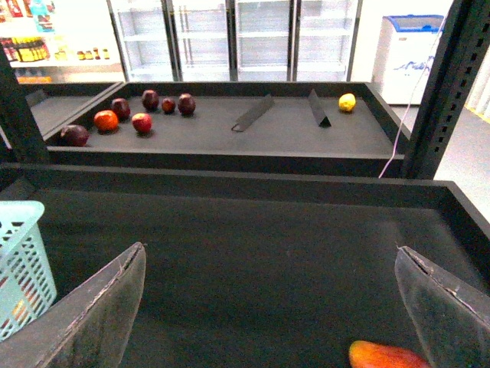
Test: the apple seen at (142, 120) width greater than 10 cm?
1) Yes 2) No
2
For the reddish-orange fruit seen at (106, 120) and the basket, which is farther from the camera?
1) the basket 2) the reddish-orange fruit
2
